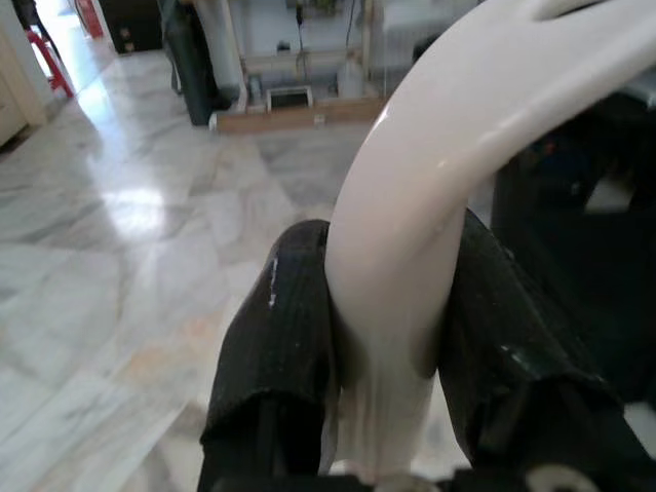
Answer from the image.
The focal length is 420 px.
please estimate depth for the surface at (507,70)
82 millimetres
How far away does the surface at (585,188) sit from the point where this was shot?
1060 millimetres
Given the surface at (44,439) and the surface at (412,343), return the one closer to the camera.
the surface at (412,343)
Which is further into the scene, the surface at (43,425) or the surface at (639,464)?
the surface at (43,425)
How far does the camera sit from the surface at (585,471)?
84 millimetres
